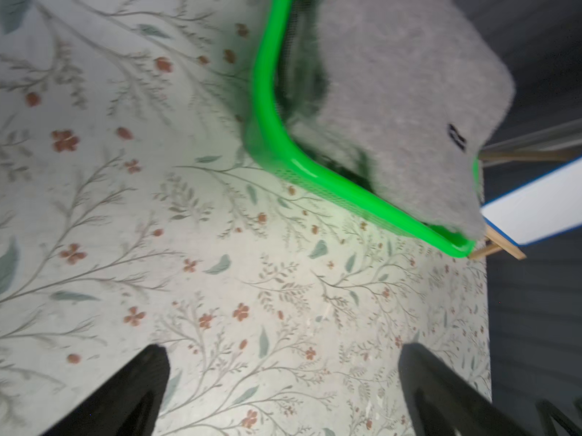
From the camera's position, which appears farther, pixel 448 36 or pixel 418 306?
pixel 418 306

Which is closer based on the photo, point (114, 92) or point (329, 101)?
point (329, 101)

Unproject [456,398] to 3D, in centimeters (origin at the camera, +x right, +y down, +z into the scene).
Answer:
(4.4, 4.5, 6.7)

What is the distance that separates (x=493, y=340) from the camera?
2.062 feet

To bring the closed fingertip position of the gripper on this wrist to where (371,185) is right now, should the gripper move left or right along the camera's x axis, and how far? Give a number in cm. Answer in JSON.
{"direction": "right", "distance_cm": 8.1}

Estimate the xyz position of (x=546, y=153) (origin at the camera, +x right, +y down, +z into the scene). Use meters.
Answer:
(0.438, -0.105, 0.441)

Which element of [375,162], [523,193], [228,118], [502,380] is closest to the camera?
[375,162]

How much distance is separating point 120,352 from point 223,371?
8.9cm

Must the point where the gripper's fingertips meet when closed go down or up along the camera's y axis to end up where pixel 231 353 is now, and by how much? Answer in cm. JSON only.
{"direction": "down", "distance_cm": 7.2}

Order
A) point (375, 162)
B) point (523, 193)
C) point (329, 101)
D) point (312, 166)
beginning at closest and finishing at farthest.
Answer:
1. point (329, 101)
2. point (312, 166)
3. point (375, 162)
4. point (523, 193)

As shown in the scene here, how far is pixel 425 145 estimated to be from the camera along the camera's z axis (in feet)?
0.851

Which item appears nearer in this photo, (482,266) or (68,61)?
(68,61)

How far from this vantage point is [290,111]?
18.9cm

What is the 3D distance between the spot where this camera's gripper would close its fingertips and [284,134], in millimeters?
134

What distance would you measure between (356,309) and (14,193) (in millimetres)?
354

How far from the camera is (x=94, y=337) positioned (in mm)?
174

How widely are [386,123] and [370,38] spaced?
0.256 ft

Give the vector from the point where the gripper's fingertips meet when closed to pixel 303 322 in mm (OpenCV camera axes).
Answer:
(18, 63, 189)

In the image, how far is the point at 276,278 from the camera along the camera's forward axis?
10.65 inches

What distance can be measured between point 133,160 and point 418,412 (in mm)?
236

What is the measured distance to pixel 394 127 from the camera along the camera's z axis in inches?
8.91

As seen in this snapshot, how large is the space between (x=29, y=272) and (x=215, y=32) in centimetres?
25.9

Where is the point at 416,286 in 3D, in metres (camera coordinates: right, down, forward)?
(0.214, 0.109, 0.430)

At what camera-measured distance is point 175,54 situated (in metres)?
0.230

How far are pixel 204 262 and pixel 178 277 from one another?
2.5 cm

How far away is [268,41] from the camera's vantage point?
17.5 centimetres

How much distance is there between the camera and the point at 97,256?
180mm
